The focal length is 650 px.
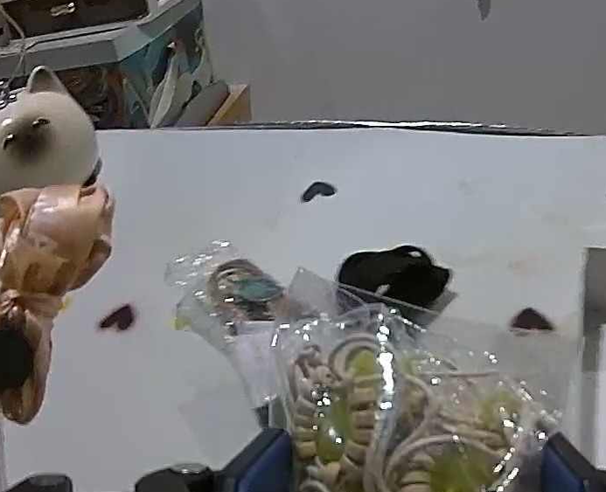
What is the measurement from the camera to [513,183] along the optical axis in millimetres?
523

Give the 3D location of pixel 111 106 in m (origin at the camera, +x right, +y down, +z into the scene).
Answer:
(-0.337, -0.241, 1.079)

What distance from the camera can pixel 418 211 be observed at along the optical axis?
1.688ft

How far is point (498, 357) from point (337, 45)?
978 millimetres

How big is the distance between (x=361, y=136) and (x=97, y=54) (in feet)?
2.054

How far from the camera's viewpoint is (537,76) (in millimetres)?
1144

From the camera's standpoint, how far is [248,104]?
137.3 cm

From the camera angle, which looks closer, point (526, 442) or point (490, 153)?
point (526, 442)

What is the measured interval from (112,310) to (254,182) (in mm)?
181

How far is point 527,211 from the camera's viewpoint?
491 mm

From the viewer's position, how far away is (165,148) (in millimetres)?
676

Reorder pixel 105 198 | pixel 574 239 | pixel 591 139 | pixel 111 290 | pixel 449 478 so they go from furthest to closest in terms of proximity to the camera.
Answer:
pixel 591 139 → pixel 111 290 → pixel 574 239 → pixel 105 198 → pixel 449 478

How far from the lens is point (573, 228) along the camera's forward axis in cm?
46.6

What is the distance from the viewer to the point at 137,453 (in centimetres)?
37.3

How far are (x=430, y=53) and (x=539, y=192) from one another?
75.8 centimetres

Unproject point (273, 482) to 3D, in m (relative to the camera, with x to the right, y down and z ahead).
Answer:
(-0.007, 0.044, 0.117)

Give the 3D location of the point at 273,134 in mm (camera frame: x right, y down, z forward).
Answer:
(-32, -113, 655)

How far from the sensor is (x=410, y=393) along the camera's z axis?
13.4 cm

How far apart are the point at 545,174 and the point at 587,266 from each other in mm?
174

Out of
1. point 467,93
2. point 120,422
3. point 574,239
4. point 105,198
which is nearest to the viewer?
point 105,198

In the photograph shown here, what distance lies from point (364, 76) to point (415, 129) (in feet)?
2.241

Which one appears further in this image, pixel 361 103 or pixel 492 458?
pixel 361 103

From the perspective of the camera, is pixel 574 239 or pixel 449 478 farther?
pixel 574 239
